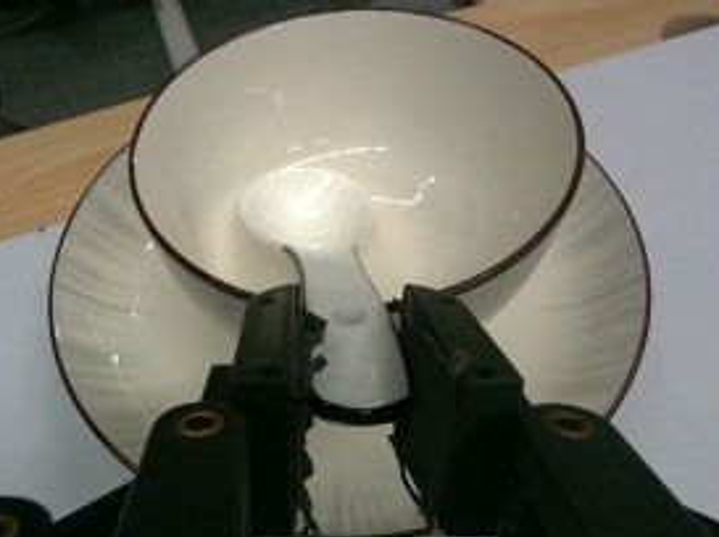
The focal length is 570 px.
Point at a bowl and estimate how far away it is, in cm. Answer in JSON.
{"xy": [396, 98], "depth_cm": 18.3}
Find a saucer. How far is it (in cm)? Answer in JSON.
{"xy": [143, 322], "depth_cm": 18.9}
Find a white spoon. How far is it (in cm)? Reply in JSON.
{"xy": [370, 383], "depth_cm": 9.8}
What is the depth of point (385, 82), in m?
0.18
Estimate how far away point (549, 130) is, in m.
0.15
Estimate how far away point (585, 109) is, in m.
0.25
